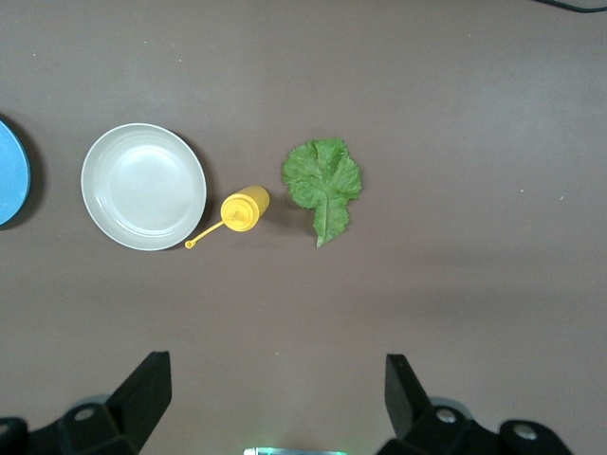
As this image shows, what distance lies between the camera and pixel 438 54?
537 millimetres

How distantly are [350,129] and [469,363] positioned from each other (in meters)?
0.449

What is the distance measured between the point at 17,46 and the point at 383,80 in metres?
0.557

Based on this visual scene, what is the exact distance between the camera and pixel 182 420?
677mm

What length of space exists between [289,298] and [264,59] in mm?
380

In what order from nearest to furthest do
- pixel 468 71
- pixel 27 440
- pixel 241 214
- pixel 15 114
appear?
pixel 27 440 < pixel 241 214 < pixel 468 71 < pixel 15 114

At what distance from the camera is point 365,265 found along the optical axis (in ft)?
1.986

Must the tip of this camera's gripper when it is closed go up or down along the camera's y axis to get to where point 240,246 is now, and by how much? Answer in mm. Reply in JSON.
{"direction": "up", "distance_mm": 30}

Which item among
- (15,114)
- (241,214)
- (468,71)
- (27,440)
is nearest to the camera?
(27,440)

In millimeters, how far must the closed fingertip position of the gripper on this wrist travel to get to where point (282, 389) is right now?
544

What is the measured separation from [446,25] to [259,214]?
0.388 meters

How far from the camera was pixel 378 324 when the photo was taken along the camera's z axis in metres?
0.625

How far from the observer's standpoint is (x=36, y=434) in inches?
4.12

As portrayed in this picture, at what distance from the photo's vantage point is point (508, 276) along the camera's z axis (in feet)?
1.970

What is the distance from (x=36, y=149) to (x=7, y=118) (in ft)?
0.206

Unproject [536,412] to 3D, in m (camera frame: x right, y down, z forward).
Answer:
(0.411, 0.328, 0.649)

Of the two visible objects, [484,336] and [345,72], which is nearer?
[345,72]

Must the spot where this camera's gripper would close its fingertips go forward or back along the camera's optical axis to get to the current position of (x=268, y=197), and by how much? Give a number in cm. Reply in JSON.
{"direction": "forward", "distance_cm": 41.2}

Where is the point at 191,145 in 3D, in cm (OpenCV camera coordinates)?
(-18.0, -13.1, 57.5)

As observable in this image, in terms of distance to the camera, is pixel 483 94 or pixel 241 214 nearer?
pixel 241 214

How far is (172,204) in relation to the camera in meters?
0.588

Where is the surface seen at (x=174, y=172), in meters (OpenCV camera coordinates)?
(-0.207, -0.090, 0.578)

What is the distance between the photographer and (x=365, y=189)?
580mm

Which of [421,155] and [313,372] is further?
[313,372]

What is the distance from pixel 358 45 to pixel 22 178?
56.3 centimetres

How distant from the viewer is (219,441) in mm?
684

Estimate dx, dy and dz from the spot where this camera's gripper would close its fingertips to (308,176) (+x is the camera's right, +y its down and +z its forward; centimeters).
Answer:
(1.5, -14.0, 40.3)
